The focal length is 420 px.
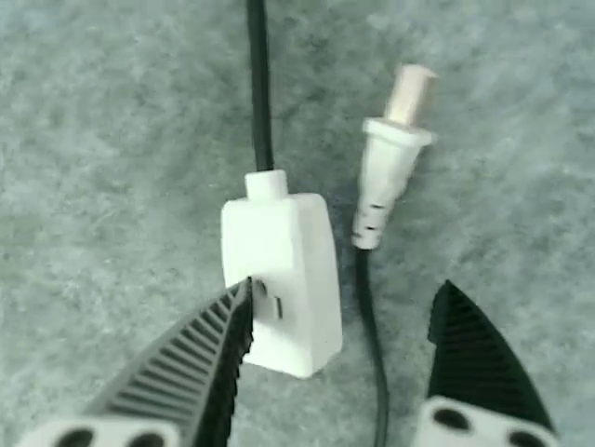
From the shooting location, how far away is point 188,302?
0.144 m

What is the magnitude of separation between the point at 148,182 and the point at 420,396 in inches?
4.59

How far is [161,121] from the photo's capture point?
0.136 metres

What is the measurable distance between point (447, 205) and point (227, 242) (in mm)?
70

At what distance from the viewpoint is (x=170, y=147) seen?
5.39 inches

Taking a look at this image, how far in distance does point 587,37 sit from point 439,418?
0.391 ft

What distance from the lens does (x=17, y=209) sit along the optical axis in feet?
0.470

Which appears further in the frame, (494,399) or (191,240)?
(191,240)

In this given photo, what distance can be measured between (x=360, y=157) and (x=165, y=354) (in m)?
0.081

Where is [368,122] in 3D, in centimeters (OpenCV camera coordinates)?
(2.0, -2.8, 11.7)

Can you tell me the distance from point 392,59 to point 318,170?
0.132 feet

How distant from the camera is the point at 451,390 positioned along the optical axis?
82 millimetres

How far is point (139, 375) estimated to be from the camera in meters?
0.086

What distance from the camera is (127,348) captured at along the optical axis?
14.8cm

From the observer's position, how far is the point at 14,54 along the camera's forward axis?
0.445ft

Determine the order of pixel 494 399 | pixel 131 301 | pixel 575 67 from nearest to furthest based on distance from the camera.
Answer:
pixel 494 399 → pixel 575 67 → pixel 131 301

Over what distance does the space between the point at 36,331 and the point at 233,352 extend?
9.1 centimetres

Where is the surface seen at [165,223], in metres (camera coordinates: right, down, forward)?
(-0.044, 0.000, 0.141)

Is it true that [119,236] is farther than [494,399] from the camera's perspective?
Yes

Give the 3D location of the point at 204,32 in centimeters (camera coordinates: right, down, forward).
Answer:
(-2.9, -5.9, 13.1)

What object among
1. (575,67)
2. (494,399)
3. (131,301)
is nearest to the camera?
(494,399)

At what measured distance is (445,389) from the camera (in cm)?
8.2

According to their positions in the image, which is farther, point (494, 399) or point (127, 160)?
point (127, 160)
